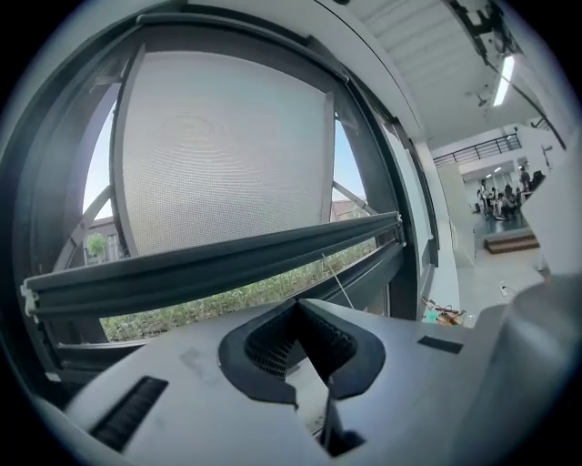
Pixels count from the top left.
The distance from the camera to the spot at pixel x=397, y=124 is 1385 mm.
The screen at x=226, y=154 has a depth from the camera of 371 mm.
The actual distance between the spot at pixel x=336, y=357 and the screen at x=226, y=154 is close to 501 mm.
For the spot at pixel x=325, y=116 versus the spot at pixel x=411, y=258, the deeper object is the spot at pixel x=325, y=116.
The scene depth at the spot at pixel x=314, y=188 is 603 mm.
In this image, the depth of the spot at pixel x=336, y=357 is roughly 60 mm.
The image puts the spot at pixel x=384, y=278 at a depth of 306 mm.
